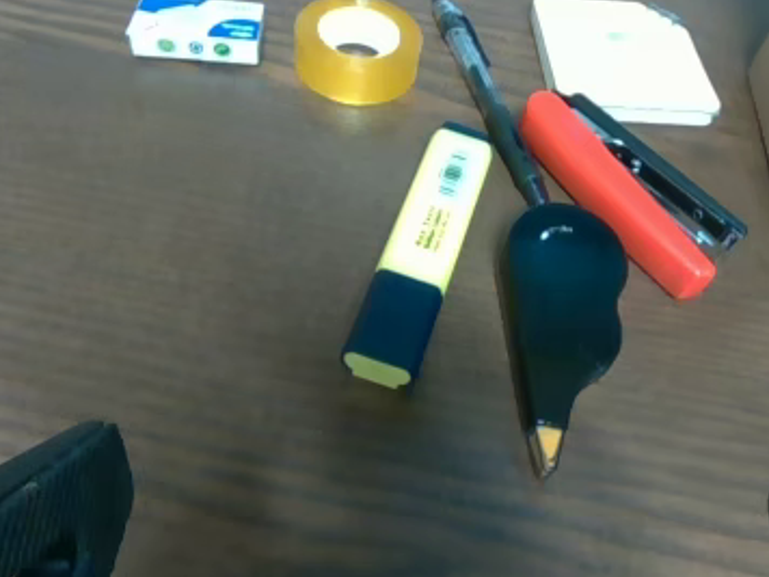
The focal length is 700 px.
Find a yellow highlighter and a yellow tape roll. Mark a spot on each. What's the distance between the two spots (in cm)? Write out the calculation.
Yellow highlighter: pixel (385, 346), depth ≈ 21.7 cm
Yellow tape roll: pixel (357, 33), depth ≈ 31.2 cm
Gap across the image ≈ 12.3 cm
Depth gap = 31.2 - 21.7 = 9.5 cm
Straight-line distance = √(gap across the image² + depth gap²) = √(12.3² + 9.5²) = 15.5 cm
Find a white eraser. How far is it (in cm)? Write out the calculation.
Position in the image: (184, 29)
Edges: (131, 23), (260, 34)
Apparent size = √((260 - 131)² + (34 - 23)²) = 129 px
Actual size ≈ 5.3 cm
Depth = focal length · actual size / apparent size = 700 · 5.3 / 129 = 28.8 cm
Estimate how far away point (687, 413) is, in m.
0.24
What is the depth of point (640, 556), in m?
0.21
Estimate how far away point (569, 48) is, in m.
0.34
